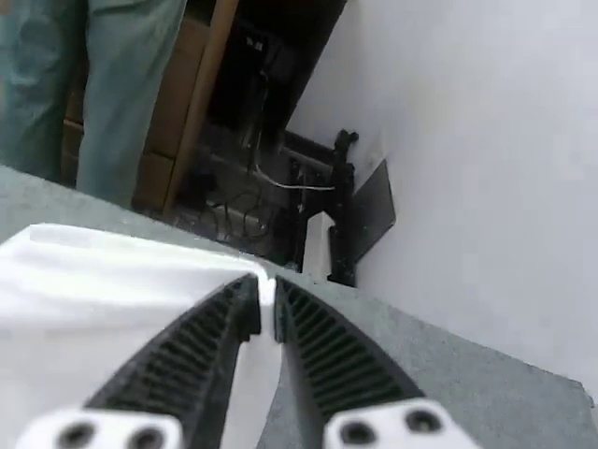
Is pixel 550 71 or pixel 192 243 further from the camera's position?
pixel 550 71

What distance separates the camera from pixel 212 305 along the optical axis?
0.108m

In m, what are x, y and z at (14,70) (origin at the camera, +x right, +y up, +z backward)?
(-0.554, 0.294, -0.842)

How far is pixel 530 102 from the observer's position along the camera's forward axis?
748mm

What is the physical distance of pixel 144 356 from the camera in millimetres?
89

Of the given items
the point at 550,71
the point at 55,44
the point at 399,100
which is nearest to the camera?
the point at 550,71

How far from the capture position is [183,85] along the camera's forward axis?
3.508 ft

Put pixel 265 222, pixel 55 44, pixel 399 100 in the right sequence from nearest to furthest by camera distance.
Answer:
pixel 55 44
pixel 399 100
pixel 265 222

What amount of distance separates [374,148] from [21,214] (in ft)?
3.622

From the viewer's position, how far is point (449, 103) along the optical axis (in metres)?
0.997

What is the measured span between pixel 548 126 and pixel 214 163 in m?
1.054

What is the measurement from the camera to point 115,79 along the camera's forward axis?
855 millimetres

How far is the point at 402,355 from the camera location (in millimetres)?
407

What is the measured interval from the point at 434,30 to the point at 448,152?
438mm

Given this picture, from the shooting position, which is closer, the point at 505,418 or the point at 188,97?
the point at 505,418

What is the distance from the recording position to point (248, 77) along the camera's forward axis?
5.148 feet

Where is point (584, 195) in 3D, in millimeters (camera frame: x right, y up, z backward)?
(402, 32, -589)

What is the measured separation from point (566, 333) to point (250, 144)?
1.247m

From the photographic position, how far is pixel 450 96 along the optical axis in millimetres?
1001

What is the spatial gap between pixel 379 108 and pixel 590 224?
34.79 inches

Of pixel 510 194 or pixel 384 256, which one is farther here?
pixel 384 256

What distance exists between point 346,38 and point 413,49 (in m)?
0.288

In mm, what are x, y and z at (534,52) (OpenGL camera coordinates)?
(439, 302, -774)
